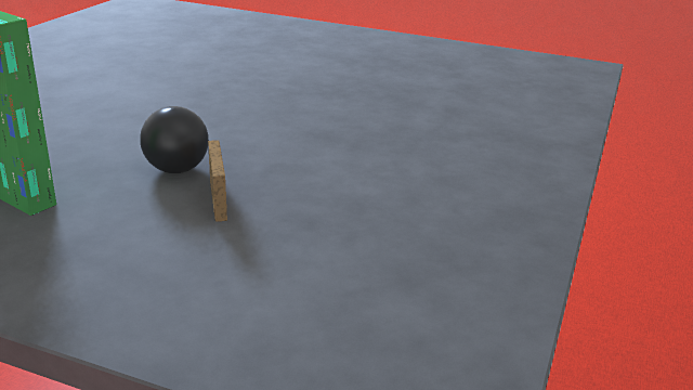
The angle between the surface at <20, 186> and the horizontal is 89°.
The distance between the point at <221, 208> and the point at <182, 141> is 4 inches.
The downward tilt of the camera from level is 28°.
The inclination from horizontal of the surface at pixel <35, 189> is 90°.
